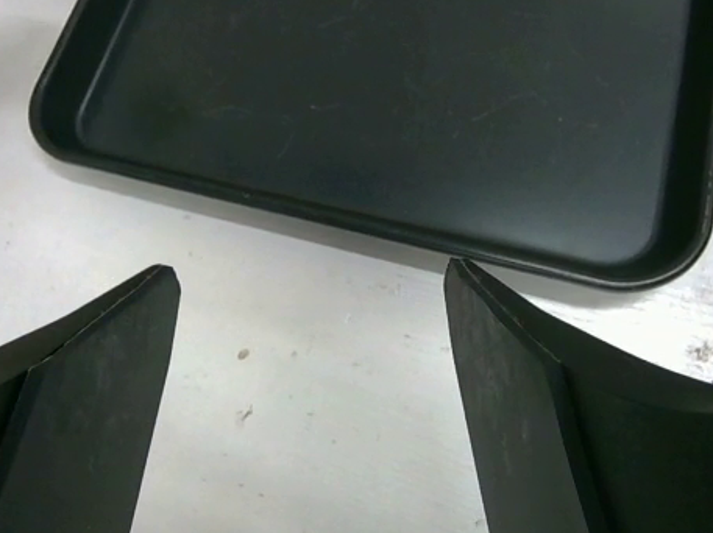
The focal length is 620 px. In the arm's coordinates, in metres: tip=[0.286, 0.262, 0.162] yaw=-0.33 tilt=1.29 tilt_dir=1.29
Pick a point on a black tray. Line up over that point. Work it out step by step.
Black tray: pixel (450, 44)
Where the gripper would land: (384, 361)
Error right in the picture: about 0.044 m
Error up in the picture: about 0.162 m
Picture right, in the arm's axes = (cos(yaw), sin(yaw)) = (cos(-0.33), sin(-0.33)) = (0.946, -0.324)
Picture up, in the arm's axes = (-sin(yaw), cos(yaw)) = (0.324, 0.946)
Move = error right * picture right + error up * picture up = 0.044 * (0.946, -0.324) + 0.162 * (0.324, 0.946) = (0.094, 0.139) m
Target = tip + move = (0.286, 0.262) + (0.094, 0.139) = (0.380, 0.401) m
Distance to move = sqrt(0.094^2 + 0.139^2) = 0.168 m
Lined up before moving (within 0.02 m)? 0.168 >= 0.02, so no
